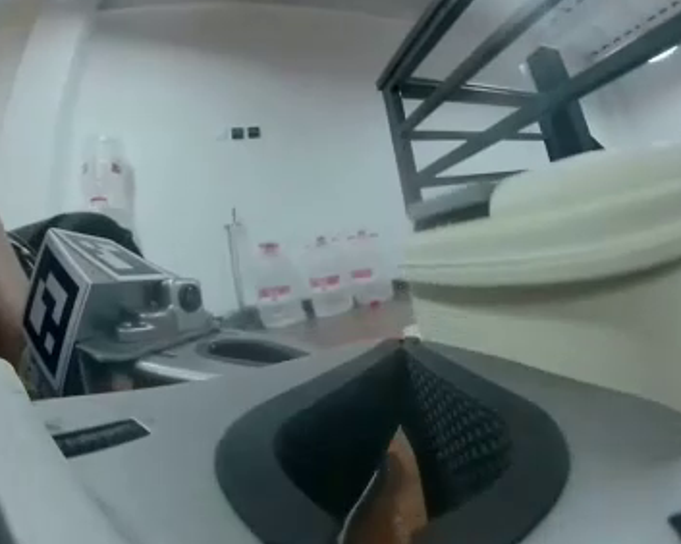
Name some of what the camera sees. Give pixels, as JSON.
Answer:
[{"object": "bin", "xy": [600, 276]}]

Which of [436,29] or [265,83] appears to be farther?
[265,83]

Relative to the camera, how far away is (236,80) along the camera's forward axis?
6.943ft

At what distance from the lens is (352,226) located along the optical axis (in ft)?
7.62

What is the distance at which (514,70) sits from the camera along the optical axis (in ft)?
8.99

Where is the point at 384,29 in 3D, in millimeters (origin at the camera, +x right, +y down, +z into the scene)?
(362, -2465, 2313)

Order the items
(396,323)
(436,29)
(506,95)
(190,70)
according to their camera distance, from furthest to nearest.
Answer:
1. (190,70)
2. (396,323)
3. (506,95)
4. (436,29)

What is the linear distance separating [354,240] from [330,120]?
105.5 cm

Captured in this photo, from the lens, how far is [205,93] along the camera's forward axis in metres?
2.08

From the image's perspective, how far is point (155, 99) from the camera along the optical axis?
2.00 m

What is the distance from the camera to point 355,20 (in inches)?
88.60

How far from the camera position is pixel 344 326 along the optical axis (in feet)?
5.66

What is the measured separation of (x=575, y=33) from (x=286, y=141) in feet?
16.56

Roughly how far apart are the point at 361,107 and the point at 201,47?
61.40 inches

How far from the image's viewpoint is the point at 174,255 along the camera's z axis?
2110 millimetres

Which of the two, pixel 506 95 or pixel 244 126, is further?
pixel 244 126

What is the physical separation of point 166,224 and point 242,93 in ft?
3.95

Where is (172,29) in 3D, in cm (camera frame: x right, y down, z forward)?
(-165.2, -200.2, 194.9)
